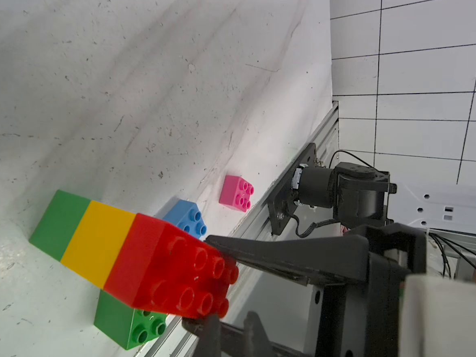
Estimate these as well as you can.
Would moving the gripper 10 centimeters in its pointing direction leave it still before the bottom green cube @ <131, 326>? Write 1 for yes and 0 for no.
0

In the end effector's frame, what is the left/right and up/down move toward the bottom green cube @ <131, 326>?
left: 0.058 meters, down: 0.075 meters

